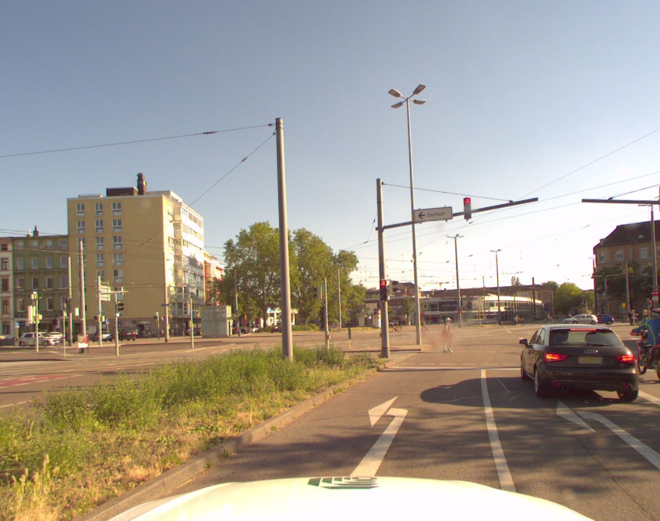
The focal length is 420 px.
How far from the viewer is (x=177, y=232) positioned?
7432 centimetres

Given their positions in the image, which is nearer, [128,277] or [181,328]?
[128,277]

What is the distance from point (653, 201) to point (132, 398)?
18.0 metres

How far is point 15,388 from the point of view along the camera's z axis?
11559 mm

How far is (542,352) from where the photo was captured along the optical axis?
26.0ft

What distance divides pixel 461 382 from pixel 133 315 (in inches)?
2650

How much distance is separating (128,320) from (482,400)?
230 feet

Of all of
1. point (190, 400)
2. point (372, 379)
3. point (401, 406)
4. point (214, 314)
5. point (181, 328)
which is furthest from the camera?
point (181, 328)

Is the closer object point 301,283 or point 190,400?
point 190,400

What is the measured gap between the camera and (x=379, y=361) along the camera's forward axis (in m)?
13.8

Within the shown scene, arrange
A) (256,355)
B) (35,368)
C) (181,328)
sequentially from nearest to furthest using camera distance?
(256,355) < (35,368) < (181,328)

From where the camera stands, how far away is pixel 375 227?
1767cm

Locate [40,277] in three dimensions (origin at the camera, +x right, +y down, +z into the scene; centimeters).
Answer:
(-4658, 286, 6909)

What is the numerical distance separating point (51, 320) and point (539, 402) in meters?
78.0

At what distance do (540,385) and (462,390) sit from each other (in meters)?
1.55

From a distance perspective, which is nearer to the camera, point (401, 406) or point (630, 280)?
point (401, 406)

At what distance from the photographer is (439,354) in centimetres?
1800

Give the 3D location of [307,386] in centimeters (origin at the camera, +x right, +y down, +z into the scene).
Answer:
(-48, 268, 879)

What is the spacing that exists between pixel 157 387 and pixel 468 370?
29.1ft

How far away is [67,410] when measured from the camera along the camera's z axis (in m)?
6.32

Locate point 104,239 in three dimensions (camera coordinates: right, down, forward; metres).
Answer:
(-36.15, -3.09, 69.53)

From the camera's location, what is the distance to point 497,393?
8351 millimetres

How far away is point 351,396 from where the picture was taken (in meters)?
8.21
